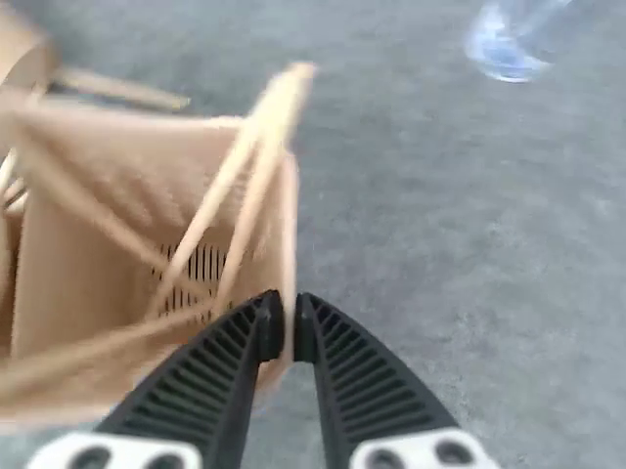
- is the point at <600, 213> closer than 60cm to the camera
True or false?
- True
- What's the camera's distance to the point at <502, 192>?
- 32.1cm
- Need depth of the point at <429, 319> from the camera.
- 29.1cm
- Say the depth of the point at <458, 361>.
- 28.7cm
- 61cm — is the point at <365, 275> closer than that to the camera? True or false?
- True
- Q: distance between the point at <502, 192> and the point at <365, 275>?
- 12.0cm
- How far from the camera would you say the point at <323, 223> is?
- 29.5cm
